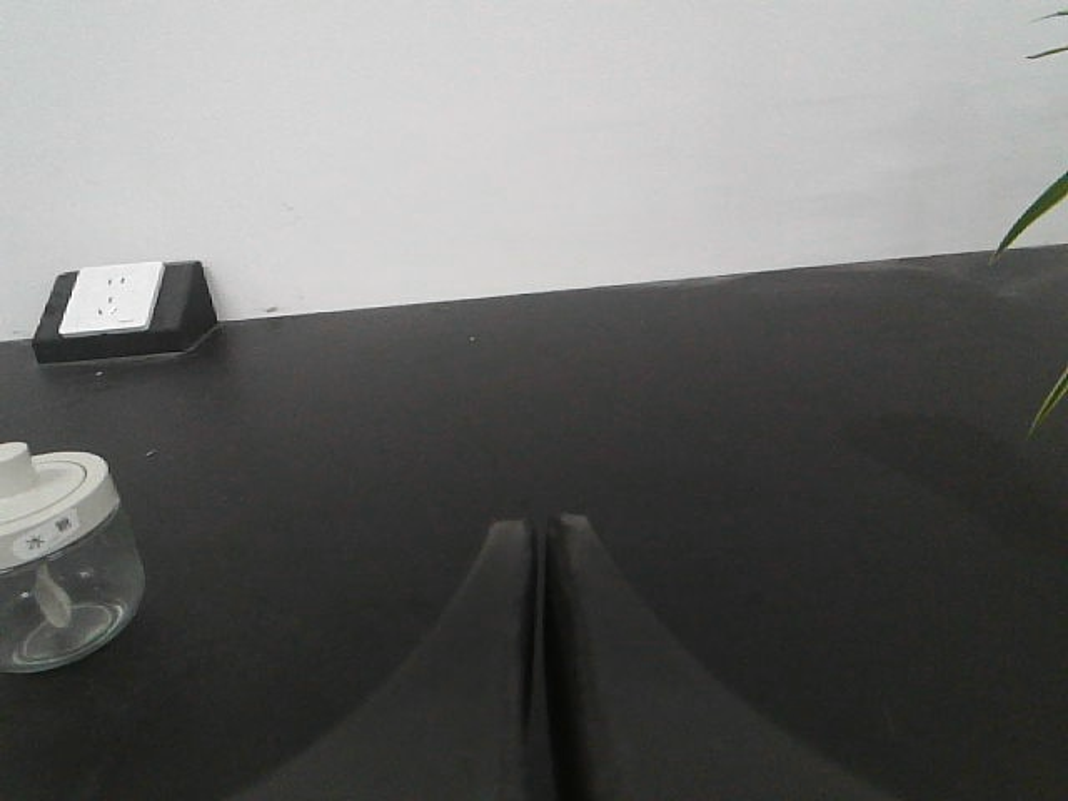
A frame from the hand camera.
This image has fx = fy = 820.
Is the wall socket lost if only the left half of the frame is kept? no
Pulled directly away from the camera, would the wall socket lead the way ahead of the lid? yes
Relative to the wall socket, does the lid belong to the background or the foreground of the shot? the foreground
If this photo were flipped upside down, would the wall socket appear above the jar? no
